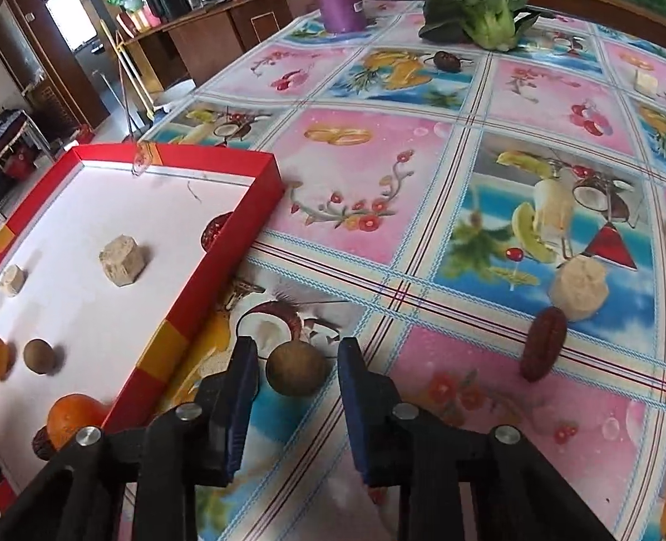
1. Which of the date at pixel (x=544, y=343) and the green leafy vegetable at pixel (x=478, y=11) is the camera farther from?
the green leafy vegetable
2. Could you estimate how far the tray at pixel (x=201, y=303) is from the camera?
about 6.2 in
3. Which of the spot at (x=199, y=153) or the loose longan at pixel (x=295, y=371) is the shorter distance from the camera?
the loose longan at pixel (x=295, y=371)
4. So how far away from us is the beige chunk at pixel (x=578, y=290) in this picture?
about 4.7 in
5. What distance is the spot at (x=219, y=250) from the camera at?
about 6.3 in
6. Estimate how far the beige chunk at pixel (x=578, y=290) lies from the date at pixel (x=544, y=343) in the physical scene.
about 1.2 in
